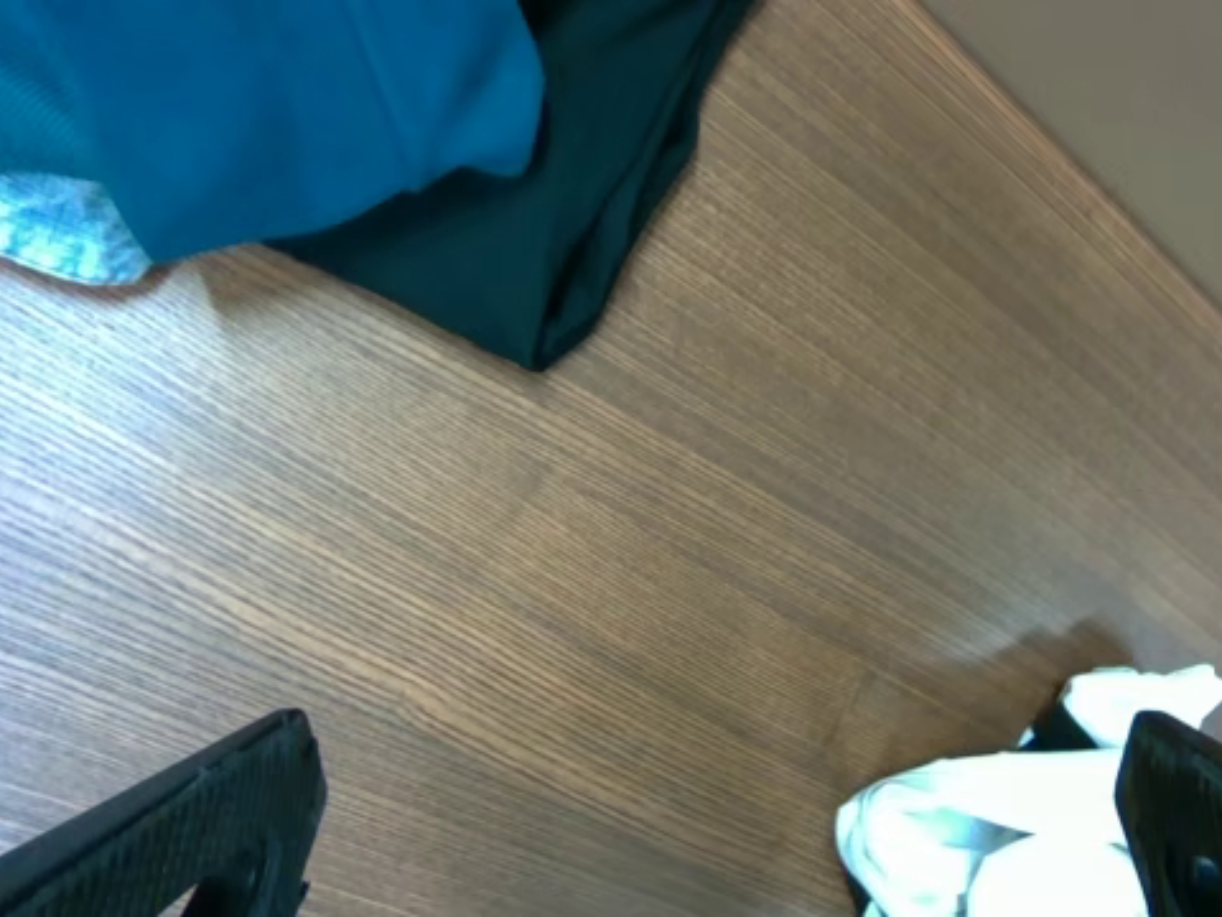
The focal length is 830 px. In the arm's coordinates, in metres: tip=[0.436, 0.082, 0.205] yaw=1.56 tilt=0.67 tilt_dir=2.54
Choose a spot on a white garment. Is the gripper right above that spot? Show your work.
White garment: at (925, 826)
Where the gripper would land: (475, 601)
Offset right in the picture: about 0.182 m
Offset up in the picture: about -0.096 m
Picture right, in the arm's axes = (cos(yaw), sin(yaw)) = (cos(1.56), sin(1.56)) = (0.011, 1.000)
Picture up, in the arm's axes = (-sin(yaw), cos(yaw)) = (-1.000, 0.011)
Move = offset right * picture right + offset up * picture up = 0.182 * (0.011, 1.000) + (-0.096) * (-1.000, 0.011) = (0.098, 0.181) m
Goal = tip + move = (0.436, 0.082) + (0.098, 0.181) = (0.534, 0.263) m
Distance to move = sqrt(0.098^2 + 0.181^2) = 0.206 m
Lined up (within 0.02 m)? 0.206 >= 0.02, so no
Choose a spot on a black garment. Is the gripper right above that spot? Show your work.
Black garment: at (490, 250)
Where the gripper would land: (475, 601)
Offset right in the picture: about -0.004 m
Offset up in the picture: about 0.115 m
Picture right, in the arm's axes = (cos(yaw), sin(yaw)) = (cos(1.56), sin(1.56)) = (0.011, 1.000)
Picture up, in the arm's axes = (-sin(yaw), cos(yaw)) = (-1.000, 0.011)
Move = offset right * picture right + offset up * picture up = -0.004 * (0.011, 1.000) + 0.115 * (-1.000, 0.011) = (-0.115, -0.003) m
Goal = tip + move = (0.436, 0.082) + (-0.115, -0.003) = (0.321, 0.079) m
Distance to move = sqrt((-0.115)^2 + (-0.003)^2) = 0.115 m
Lined up (within 0.02 m)? 0.115 >= 0.02, so no
